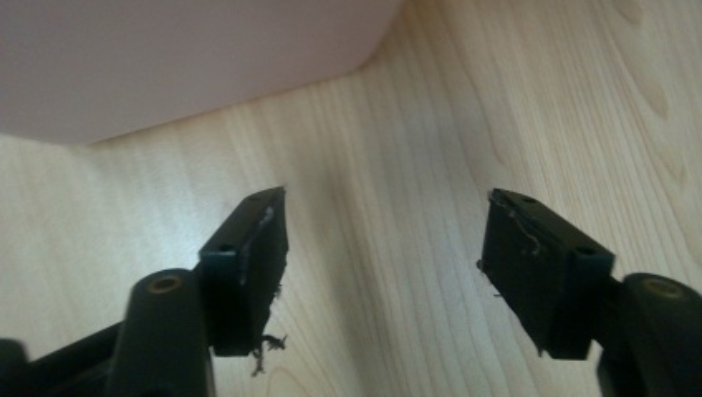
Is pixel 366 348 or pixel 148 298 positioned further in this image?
pixel 366 348

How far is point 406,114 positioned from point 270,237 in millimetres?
103

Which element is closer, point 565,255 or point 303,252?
point 565,255

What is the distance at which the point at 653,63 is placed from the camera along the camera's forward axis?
183 mm

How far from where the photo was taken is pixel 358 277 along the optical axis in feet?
0.532

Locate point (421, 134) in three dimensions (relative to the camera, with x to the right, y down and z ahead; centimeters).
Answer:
(3.3, -3.0, 16.7)

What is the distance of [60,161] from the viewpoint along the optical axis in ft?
0.479

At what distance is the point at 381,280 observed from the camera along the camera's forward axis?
0.164 m

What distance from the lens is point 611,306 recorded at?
2.65 inches

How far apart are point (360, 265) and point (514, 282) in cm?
8.4

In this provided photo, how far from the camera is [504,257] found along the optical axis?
0.297 ft

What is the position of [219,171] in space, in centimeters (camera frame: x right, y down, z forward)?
(-5.6, -1.2, 15.4)

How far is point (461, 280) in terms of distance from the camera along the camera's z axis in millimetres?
169

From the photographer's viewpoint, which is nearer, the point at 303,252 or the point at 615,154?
the point at 303,252

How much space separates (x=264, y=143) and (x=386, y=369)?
116mm

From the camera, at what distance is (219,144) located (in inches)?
6.08

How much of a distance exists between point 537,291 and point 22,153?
0.621 ft
